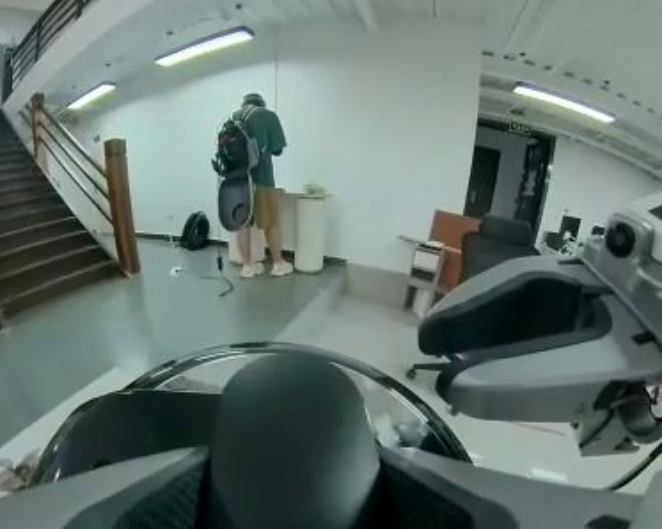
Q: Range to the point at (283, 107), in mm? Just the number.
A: 2736
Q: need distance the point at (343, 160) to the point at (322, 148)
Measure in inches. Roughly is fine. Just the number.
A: 10
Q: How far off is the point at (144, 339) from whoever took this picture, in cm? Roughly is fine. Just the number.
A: 132
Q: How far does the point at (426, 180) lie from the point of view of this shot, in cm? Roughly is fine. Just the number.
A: 256
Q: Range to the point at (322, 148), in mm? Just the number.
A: 2739
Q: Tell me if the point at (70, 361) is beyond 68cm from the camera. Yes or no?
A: Yes
